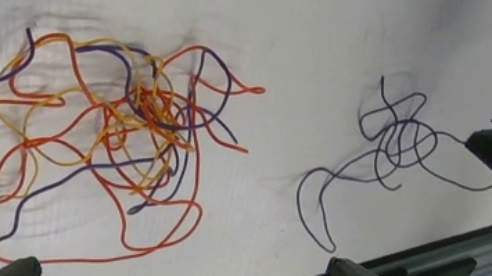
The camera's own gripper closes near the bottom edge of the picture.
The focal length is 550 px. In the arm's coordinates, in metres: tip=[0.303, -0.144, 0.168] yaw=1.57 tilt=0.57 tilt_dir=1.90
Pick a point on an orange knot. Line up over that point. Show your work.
Orange knot: pixel (106, 136)
Spot straight below the gripper: (14, 58)
Offset right in the picture ≈ 0.039 m
Offset up in the picture ≈ -0.056 m
Picture right, in the arm's axes = (cos(yaw), sin(yaw)) = (cos(1.57), sin(1.57)) = (0.001, 1.000)
Picture up, in the arm's axes = (-sin(yaw), cos(yaw)) = (-1.000, 0.001)
Move = offset right × picture right + offset up × picture up = 0.039 × (0.001, 1.000) + (-0.056) × (-1.000, 0.001) = (0.056, 0.039) m
Goal = tip + move = (0.303, -0.144) + (0.056, 0.039) = (0.359, -0.105) m
Distance to move = √(0.056² + 0.039²) = 0.068 m
Lined up to begin with (within 0.02 m)? 0.068 ≥ 0.02, so no
